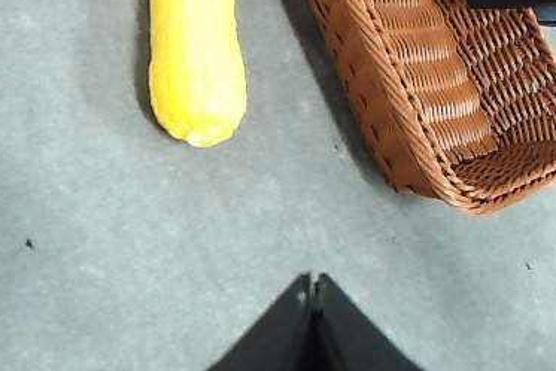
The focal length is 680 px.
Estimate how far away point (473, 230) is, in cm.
46.2
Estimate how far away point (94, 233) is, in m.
0.293
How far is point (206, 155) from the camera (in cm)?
34.6
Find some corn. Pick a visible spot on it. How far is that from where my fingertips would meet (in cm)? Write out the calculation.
Where the fingertips would meet: at (311, 296), depth ≈ 13.3 cm
Corn: at (196, 29), depth ≈ 32.7 cm
Ahead = object depth − fingertip depth = 32.7 − 13.3 = 19.4 cm
Right of the fingertips ≈ -5.6 cm
Down from the fingertips ≈ -9.0 cm
Distance = √(ahead² + right² + down²) = √(19.4² + (-5.6)² + (-9.0)²) = 22.1 cm
